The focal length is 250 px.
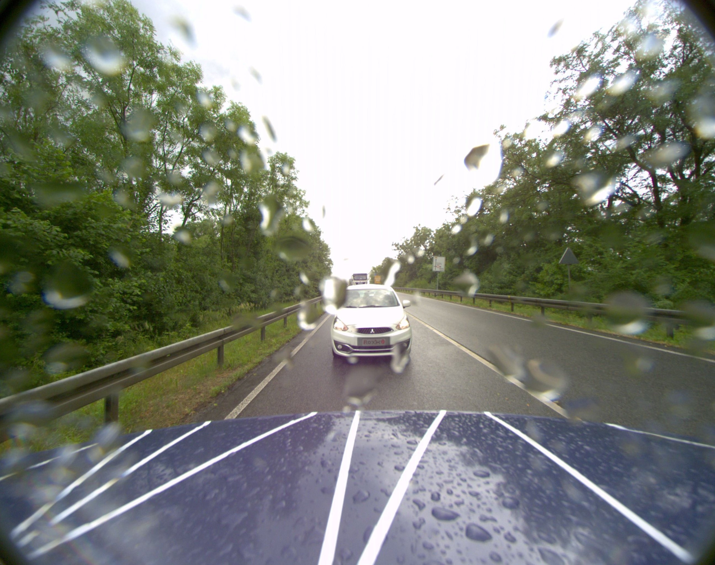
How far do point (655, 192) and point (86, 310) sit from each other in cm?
1934

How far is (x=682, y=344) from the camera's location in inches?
226

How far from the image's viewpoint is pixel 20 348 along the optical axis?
13.8 feet

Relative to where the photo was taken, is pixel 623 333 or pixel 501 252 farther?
pixel 501 252

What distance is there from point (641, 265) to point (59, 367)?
51.4ft

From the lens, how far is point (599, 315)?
292 inches

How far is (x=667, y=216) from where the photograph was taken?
10191 millimetres

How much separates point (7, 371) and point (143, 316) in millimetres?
2828

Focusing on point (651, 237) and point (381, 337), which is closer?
point (381, 337)

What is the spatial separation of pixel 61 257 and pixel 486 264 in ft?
83.4

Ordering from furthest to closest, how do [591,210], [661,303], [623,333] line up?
[591,210] > [661,303] > [623,333]

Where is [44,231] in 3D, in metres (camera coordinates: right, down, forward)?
(-5.99, -1.03, 4.78)

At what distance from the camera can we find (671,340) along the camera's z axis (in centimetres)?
579

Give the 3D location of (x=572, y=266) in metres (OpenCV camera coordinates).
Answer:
(9.54, -0.86, 11.20)

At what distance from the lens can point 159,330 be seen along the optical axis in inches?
272

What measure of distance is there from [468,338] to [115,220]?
9557mm

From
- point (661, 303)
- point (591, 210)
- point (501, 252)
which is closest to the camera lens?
point (661, 303)

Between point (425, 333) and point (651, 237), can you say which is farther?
point (651, 237)

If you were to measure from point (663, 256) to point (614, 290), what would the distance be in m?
2.46

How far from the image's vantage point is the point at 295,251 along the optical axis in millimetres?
26288

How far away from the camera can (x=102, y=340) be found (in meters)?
5.31

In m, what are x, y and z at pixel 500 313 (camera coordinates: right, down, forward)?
(6.78, 1.34, 12.00)

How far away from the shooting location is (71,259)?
14.2 feet
